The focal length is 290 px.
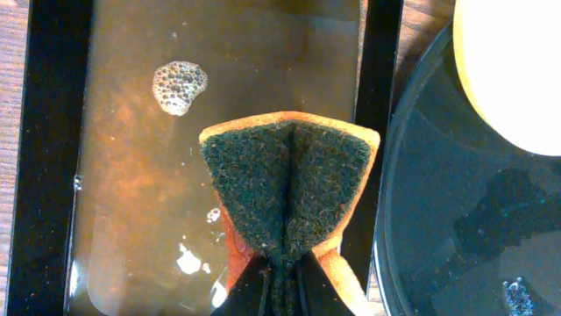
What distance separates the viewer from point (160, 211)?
0.184 m

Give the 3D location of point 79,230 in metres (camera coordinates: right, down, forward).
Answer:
(-0.128, 0.045, 0.177)

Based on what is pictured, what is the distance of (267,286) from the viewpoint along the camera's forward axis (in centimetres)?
6.9

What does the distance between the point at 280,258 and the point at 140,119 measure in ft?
0.471

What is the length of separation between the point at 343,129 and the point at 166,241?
0.152m

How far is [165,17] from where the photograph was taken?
17.8cm

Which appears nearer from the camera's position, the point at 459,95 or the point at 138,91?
the point at 138,91

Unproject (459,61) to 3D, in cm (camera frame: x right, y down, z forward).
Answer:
(11.6, -6.3, 18.5)

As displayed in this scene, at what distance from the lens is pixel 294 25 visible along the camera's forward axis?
18.8 centimetres

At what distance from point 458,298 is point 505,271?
4.2 cm

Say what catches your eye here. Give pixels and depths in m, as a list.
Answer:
- folded sponge (289, 190): 0.086 m
- rectangular brown pan (53, 175): 0.156 m

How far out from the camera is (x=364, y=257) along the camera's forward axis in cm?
16.9

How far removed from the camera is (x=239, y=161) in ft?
0.272

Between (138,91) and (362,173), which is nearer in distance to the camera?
(362,173)

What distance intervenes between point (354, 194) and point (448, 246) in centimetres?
17.1

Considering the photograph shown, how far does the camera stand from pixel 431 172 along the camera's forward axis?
20.4cm

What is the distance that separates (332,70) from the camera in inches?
7.58

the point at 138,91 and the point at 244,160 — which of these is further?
the point at 138,91
